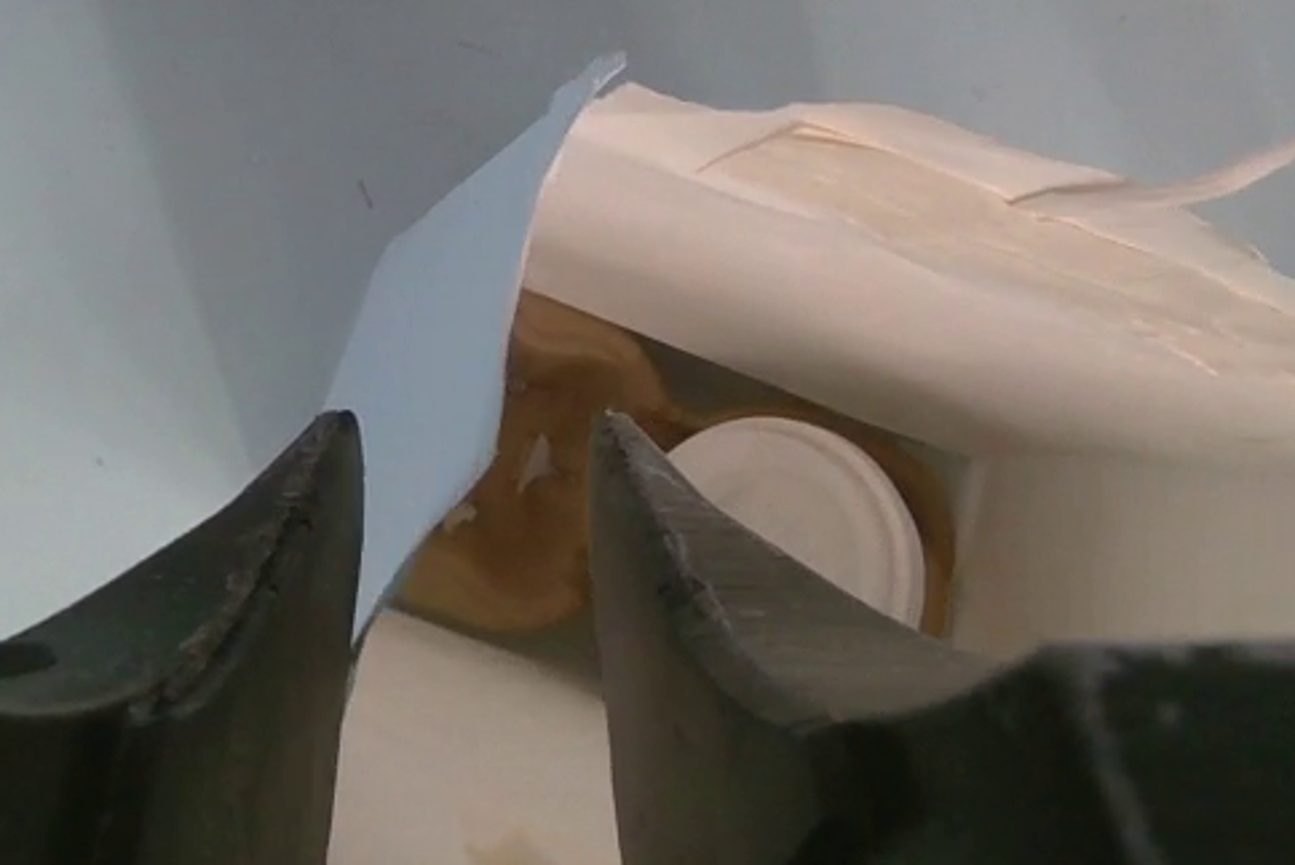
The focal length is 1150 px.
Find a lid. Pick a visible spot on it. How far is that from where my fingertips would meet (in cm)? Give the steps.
Where the fingertips would meet: at (473, 436), depth ≈ 14.9 cm
Lid: at (782, 469), depth ≈ 32.5 cm
Ahead = object depth − fingertip depth = 32.5 − 14.9 = 17.6 cm
Right of the fingertips ≈ 8.6 cm
Down from the fingertips ≈ 3.1 cm
Straight-line distance = √(ahead² + right² + down²) = √(17.6² + 8.6² + 3.1²) = 19.8 cm
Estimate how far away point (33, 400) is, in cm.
38.2
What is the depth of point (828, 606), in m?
0.085
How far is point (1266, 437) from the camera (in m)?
0.257
